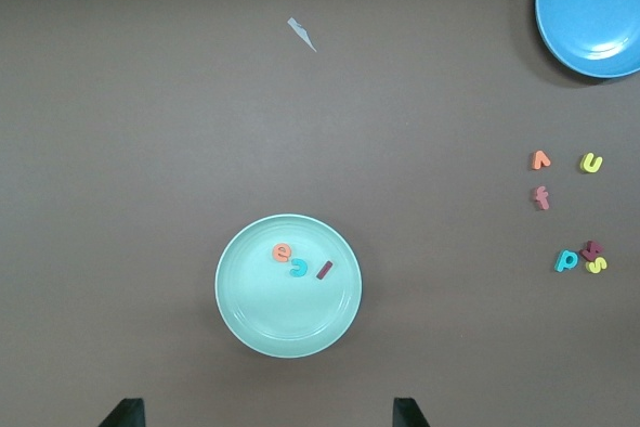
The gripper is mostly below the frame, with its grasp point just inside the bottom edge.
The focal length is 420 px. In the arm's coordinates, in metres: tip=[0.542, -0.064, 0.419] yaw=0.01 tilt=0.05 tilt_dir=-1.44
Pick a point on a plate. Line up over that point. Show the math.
Plate: pixel (285, 311)
Going straight down, the gripper lands at: (287, 251)
Offset right in the image ≈ -0.005 m
Offset up in the image ≈ -0.084 m
Image right, in the arm's axes = (cos(yaw), sin(yaw)) = (cos(0.01), sin(0.01)) = (1.000, 0.010)
Image up, in the arm's axes = (-sin(yaw), cos(yaw)) = (-0.010, 1.000)
Move = offset right * image right + offset up * image up = -0.005 * (1.000, 0.010) + (-0.084) * (-0.010, 1.000) = (-0.004, -0.084) m
Goal = tip + move = (0.542, -0.064) + (-0.004, -0.084) = (0.538, -0.148) m
Distance to move = sqrt((-0.004)^2 + (-0.084)^2) = 0.084 m
Lined up before moving (within 0.02 m)? 0.084 >= 0.02, so no
